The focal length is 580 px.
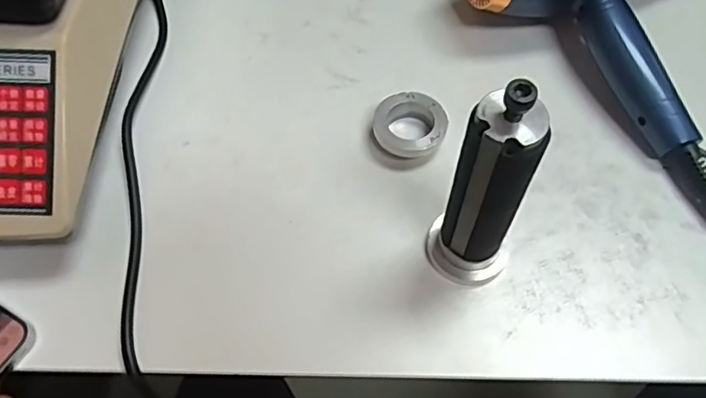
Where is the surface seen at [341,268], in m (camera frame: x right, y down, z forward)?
(-0.007, 0.043, 0.360)

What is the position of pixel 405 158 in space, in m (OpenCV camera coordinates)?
(0.035, -0.027, 0.387)

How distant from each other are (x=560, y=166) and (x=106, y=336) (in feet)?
0.986

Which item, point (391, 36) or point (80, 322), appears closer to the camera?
point (80, 322)

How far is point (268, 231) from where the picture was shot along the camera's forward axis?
37.3cm

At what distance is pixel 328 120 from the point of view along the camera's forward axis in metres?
0.410

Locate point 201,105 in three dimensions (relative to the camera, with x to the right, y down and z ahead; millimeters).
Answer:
(-109, -67, 421)

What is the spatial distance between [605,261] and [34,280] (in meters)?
0.342

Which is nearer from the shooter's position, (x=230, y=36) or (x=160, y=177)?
(x=160, y=177)

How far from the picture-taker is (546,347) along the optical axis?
325 mm

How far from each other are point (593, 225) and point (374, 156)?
148 mm

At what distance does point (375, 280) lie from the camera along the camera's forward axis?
353 millimetres

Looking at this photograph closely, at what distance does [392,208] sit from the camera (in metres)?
0.372

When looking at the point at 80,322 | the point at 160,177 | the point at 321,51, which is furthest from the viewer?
the point at 321,51

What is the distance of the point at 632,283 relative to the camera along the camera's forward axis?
1.126 ft

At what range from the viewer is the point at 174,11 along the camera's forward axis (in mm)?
463

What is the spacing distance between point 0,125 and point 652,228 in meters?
0.386

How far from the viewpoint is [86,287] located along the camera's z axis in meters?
0.347

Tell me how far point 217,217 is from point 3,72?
0.461 feet

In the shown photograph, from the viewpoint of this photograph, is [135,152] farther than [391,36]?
No

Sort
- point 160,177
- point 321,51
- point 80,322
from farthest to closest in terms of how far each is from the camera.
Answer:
point 321,51 → point 160,177 → point 80,322

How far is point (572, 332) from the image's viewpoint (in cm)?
32.9

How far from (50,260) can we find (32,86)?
0.104m
